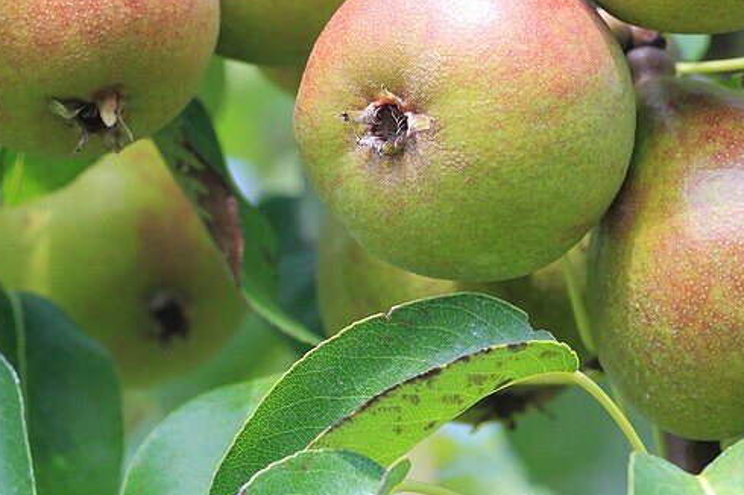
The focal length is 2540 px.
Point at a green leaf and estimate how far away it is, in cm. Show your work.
Location: (390, 383)
Edge pixels: (217, 469), (547, 333)
Size in the image = sqrt((547 - 217)^2 + (469 - 333)^2) = 357 px
True size: about 6.7 cm
Distance = focal length * true size / size in the image = 2540 * 6.7 / 357 = 47.7 cm
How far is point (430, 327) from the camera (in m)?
0.482
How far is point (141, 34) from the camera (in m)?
0.496
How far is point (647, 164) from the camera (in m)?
0.495
